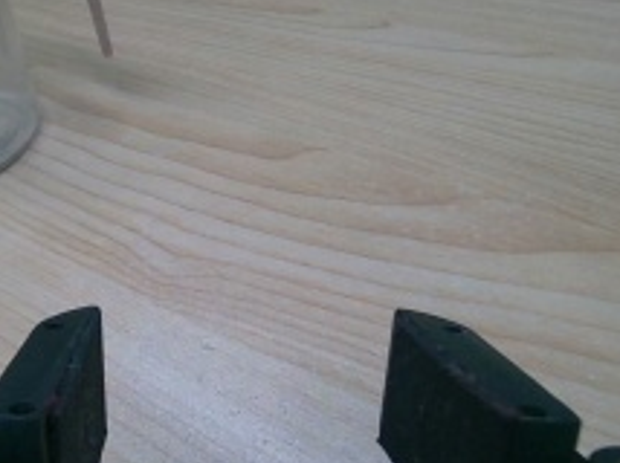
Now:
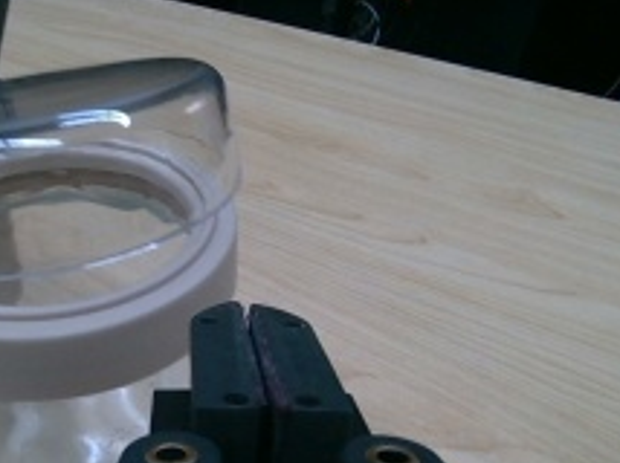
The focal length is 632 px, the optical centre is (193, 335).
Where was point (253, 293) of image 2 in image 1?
[197, 91]
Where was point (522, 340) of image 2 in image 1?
[491, 101]
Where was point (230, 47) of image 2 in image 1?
out of view
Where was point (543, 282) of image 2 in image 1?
[517, 47]
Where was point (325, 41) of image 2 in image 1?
out of view
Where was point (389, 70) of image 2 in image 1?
out of view
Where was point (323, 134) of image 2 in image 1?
out of view
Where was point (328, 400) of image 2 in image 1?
on the gripper
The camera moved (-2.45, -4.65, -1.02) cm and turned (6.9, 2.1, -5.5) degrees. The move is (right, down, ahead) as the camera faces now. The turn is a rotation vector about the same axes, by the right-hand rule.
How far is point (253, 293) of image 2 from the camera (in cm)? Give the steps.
In image 1: (197, 91)
Lens distortion: small
With the camera's turn undone = (197, 91) rotated by (-6.9, -2.1, 5.5) degrees = (193, 175)
Parallax in y = 175 - 293 = -118 px
Pixels from centre = 175 - 335 = -160 px
Depth = (focal length × move down - pixels from centre × move ahead) / parallax = (632 × (-4.65) - (-160) × (-1.02)) / (-118) = (-2938.8 - 163.2) / (-118) = -3102 / (-118) = 26.3 cm
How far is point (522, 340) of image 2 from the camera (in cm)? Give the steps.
In image 1: (491, 101)
Lens distortion: small
With the camera's turn undone = (491, 101) rotated by (-6.9, -2.1, 5.5) degrees = (470, 214)
Parallax in y = 214 - 340 = -126 px
Pixels from centre = 214 - 335 = -121 px
Depth = (focal length × move down - pixels from centre × move ahead) / parallax = (632 × (-4.65) - (-121) × (-1.02)) / (-126) = (-2938.8 - 123.42) / (-126) = -3062.22 / (-126) = 24.3 cm
